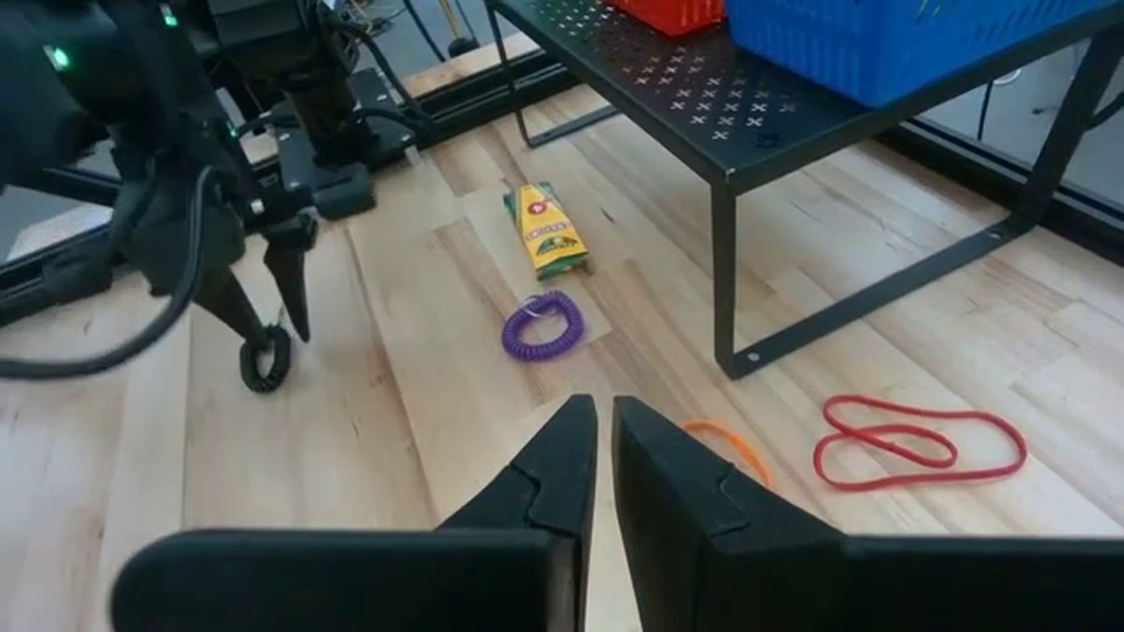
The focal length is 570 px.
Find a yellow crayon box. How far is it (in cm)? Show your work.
Pixel: (547, 232)
Endpoints: (520, 238), (570, 218)
Span in pixels = √((570 − 520)² + (238 − 218)²) = 54 px
Physical span ≈ 3.9 cm
Distance = focal length × physical span / span in pixels = 570 × 3.9 / 54 = 41.2 cm
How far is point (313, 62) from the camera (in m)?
0.456
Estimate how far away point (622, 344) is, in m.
0.341
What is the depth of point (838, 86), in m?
0.221
